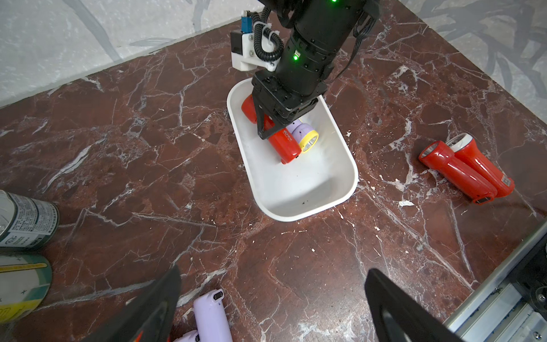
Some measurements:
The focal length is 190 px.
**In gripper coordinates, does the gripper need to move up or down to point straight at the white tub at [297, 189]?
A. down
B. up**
A

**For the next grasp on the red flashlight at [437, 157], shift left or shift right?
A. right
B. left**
A

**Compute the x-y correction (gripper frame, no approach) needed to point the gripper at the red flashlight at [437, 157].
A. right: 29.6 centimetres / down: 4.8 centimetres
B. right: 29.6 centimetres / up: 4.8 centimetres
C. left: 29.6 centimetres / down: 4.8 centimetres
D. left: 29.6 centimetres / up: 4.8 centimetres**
A

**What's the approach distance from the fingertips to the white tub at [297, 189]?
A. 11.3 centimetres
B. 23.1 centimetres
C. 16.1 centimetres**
B

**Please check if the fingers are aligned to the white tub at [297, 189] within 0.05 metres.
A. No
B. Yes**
A

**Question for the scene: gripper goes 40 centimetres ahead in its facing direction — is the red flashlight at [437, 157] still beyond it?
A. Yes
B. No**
B

